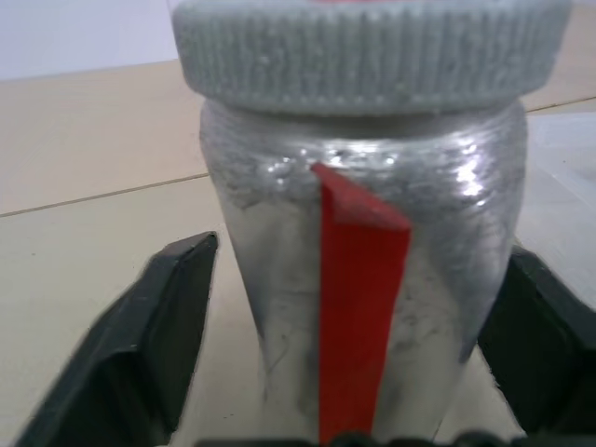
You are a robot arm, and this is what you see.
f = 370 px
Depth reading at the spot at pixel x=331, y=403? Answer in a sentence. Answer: In camera coordinates, the spot at pixel x=331, y=403 has a depth of 7 cm.
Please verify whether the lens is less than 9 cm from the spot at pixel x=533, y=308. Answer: Yes.
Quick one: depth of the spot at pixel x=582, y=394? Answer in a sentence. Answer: Along the camera's viewing axis, the spot at pixel x=582, y=394 is 6 cm out.
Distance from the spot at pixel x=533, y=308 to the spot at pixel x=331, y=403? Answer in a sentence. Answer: The real-world distance between the spot at pixel x=331, y=403 and the spot at pixel x=533, y=308 is approximately 4 cm.
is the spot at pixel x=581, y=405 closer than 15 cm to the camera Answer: Yes.
